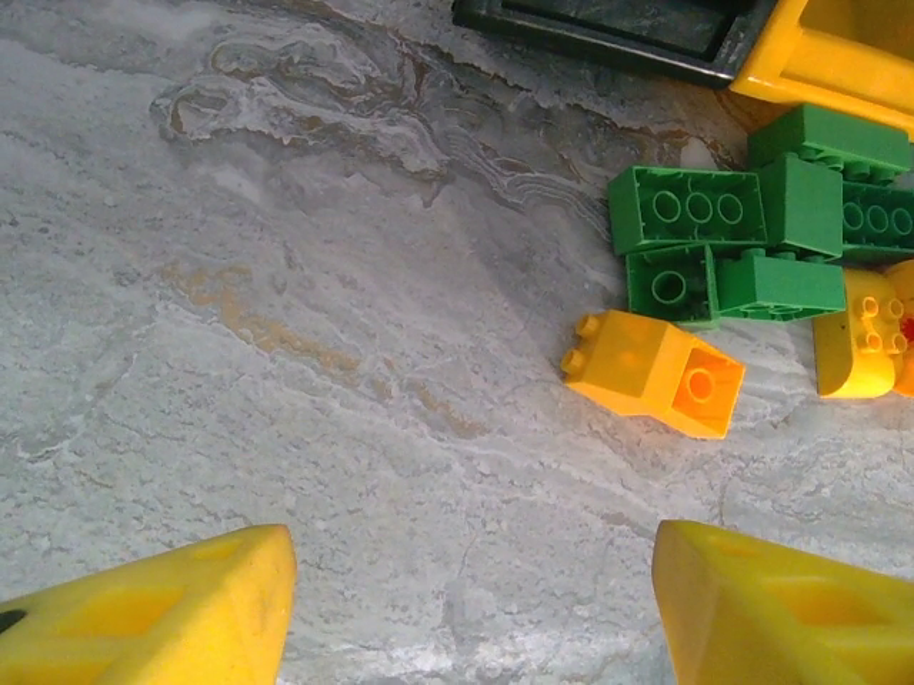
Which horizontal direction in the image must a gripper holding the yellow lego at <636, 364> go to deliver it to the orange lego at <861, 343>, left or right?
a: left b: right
b
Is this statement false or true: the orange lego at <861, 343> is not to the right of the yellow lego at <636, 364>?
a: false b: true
a
